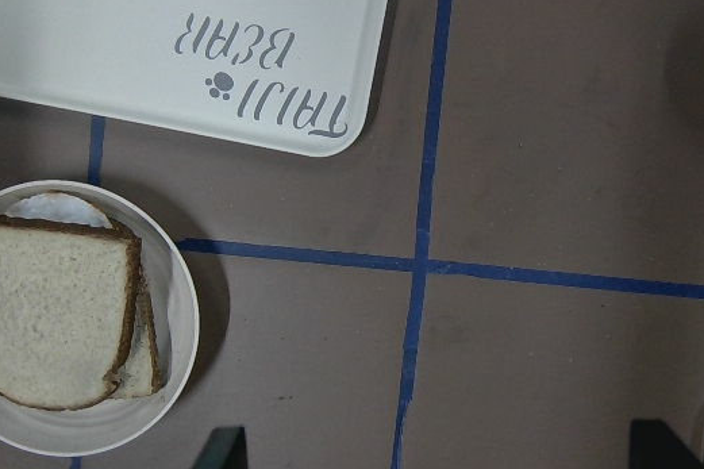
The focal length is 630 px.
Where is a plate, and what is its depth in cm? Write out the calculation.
Pixel: (92, 430)
Endpoints: (75, 183), (75, 454)
Apparent span = 454 - 183 = 271 px
Real span ≈ 19.9 cm
Depth = focal length · real span / apparent span = 630 · 19.9 / 271 = 46.3 cm
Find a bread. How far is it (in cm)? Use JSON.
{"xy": [56, 284], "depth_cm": 42.9}
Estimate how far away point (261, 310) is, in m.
0.468
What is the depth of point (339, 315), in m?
0.467
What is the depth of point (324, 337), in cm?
46.8
